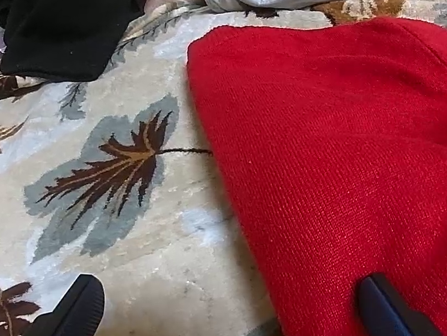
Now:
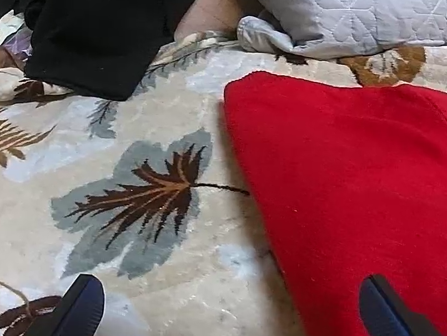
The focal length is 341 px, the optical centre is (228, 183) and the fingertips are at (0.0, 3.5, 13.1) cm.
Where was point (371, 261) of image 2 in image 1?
[341, 215]
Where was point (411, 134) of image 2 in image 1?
[389, 68]
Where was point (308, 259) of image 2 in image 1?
[271, 218]
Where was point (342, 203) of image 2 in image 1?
[311, 152]
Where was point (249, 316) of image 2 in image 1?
[216, 287]
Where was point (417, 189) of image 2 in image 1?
[396, 124]
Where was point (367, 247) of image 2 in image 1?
[337, 199]
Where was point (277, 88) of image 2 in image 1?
[241, 40]
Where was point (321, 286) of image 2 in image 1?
[285, 247]
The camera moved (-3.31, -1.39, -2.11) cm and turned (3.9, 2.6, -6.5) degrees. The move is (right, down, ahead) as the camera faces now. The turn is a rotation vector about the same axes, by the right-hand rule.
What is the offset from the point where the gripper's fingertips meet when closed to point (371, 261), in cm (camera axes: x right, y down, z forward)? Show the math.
In image 1: (341, 215)
Lens distortion: too large to triangulate
Depth by eye ~ 14.4 cm
Right of the camera ~ 6.5 cm
Down from the camera ~ 3.6 cm
From the fingertips = (right, down, depth) - fingertips = (6.5, 3.6, 14.4) - (0.0, 3.5, 13.1) = (6.5, 0.1, 1.3) cm
Is that point where the fingertips would close? no
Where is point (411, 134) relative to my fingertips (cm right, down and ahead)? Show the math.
In image 1: (389, 68)
Lens distortion: too large to triangulate
Depth by eye ~ 21.6 cm
Right of the camera ~ 13.0 cm
Down from the camera ~ -3.5 cm
From the fingertips = (right, down, depth) - fingertips = (13.0, -3.5, 21.6) - (0.0, 3.5, 13.1) = (13.0, -7.0, 8.5) cm
Is that point where the fingertips would close? no
